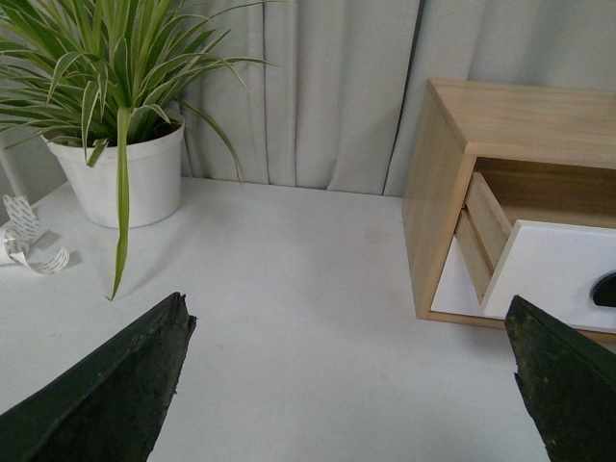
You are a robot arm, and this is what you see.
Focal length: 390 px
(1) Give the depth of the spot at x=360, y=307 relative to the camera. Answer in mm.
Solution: Roughly 446 mm.
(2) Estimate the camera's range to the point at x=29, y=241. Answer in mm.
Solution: Roughly 508 mm.
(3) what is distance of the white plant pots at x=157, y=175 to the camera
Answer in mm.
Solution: Roughly 524 mm.
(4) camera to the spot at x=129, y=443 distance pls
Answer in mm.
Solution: Roughly 74 mm.
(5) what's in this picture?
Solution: A white tabletop with a potted spiky green plant on the left, a wooden box with an open white-fronted drawer on the right, and two dark gripper fingers in the foreground.
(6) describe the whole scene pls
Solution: Two black textured gripper fingers reach in from the lower corners over a mostly empty white table. A long-leaved green plant in a white pot stands at the back left with a curled white strip-like item near it, and a light wood drawer unit with its white-fronted drawer pulled out is on the right. Pale grey curtains hang behind the table.
